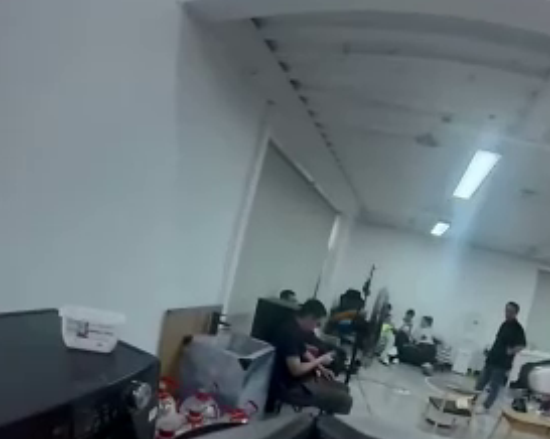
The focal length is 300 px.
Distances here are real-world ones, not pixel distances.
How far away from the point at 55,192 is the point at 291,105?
218.5 centimetres

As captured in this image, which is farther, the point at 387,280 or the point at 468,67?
the point at 387,280

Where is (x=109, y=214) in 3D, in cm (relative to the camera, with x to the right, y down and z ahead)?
(-80.4, -4.1, 143.1)

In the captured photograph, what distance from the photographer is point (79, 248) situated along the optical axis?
129.7cm

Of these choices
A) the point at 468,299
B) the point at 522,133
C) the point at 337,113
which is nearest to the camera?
the point at 522,133

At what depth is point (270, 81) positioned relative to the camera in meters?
2.436

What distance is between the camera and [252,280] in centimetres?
322.6

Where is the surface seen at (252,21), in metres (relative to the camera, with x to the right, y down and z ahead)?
(-0.173, -1.348, 1.951)

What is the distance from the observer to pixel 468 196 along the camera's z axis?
9.645ft

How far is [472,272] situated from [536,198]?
244.0 centimetres

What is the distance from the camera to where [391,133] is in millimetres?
2963

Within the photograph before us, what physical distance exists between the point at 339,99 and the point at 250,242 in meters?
1.601

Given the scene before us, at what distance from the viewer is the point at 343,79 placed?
2.354 meters

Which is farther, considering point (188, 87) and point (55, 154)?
point (188, 87)

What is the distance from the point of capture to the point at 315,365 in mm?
2212

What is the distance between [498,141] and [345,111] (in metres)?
1.447

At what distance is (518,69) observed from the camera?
1.486 meters

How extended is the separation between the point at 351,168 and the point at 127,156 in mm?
3387

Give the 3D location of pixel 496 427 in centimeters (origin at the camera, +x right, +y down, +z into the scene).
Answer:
(249.2, 231.1, 238.7)

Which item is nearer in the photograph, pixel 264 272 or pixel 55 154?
pixel 55 154

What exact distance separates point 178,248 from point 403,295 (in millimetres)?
4760

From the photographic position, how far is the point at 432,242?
541.1 centimetres

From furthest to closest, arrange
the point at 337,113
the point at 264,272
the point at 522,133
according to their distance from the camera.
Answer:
the point at 264,272, the point at 337,113, the point at 522,133
